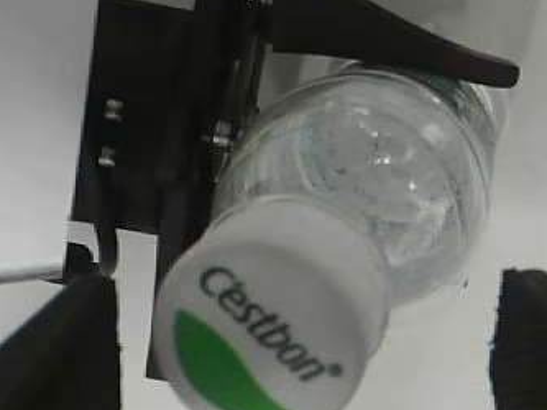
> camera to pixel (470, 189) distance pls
18.8 cm
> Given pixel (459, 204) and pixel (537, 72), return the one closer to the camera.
pixel (459, 204)
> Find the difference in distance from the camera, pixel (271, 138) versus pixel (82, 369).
7.4 cm
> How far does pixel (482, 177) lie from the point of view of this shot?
19.8 cm
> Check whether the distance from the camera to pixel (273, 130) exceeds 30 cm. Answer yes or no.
no
